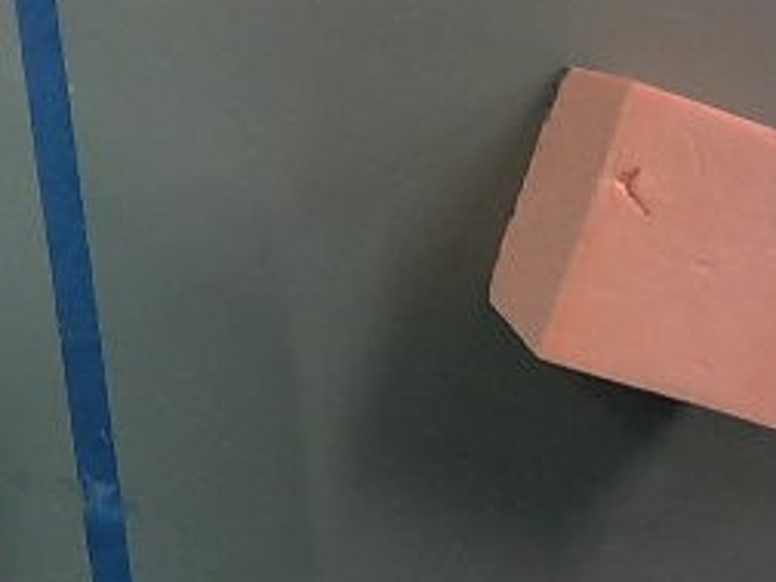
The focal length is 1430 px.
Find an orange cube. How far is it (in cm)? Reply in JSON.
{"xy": [691, 250], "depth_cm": 29.7}
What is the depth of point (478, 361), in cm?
35.9
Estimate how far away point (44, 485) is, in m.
0.36
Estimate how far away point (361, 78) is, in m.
0.35
